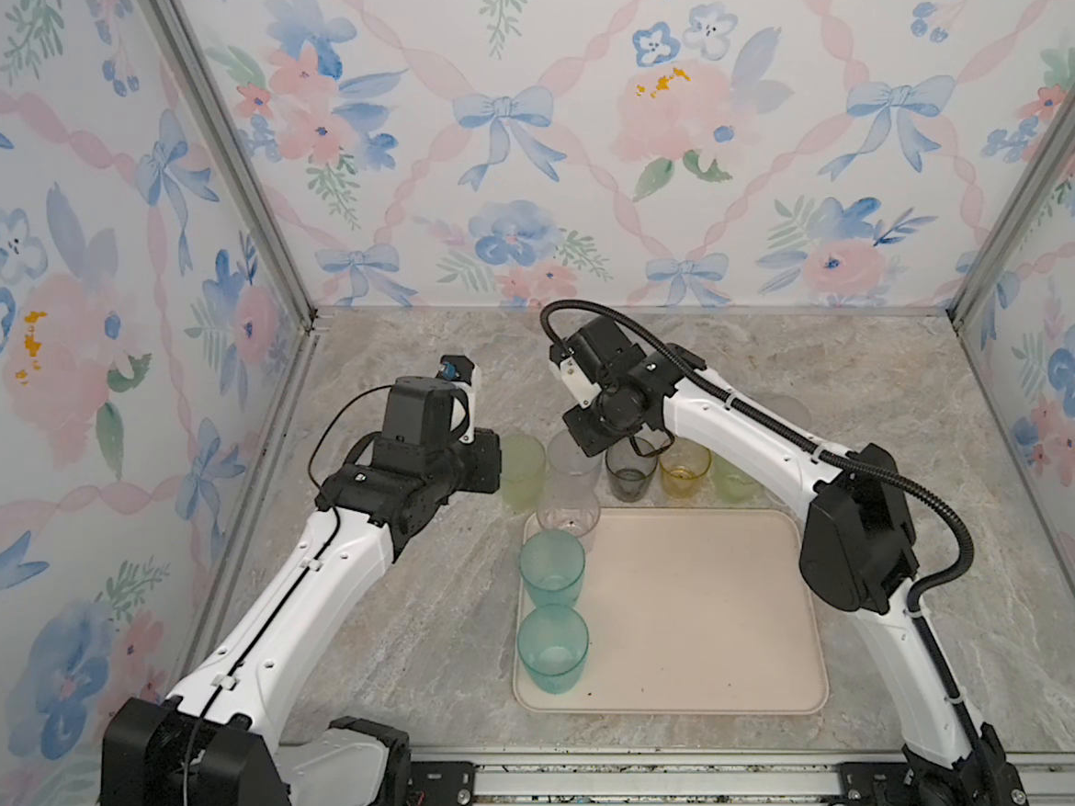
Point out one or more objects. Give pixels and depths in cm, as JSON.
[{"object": "clear textured tumbler", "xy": [573, 507], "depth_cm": 95.6}, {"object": "beige plastic tray", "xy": [713, 614], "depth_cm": 89.0}]
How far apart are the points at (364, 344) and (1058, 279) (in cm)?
113.2
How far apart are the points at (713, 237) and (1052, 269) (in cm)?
52.1
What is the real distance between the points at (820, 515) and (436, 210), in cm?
82.4
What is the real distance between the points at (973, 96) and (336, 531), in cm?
101.6
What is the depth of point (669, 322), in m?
1.242
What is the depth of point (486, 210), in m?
1.127
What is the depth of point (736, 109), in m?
1.002
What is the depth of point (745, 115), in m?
1.002
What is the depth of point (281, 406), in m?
1.170
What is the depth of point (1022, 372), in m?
1.120
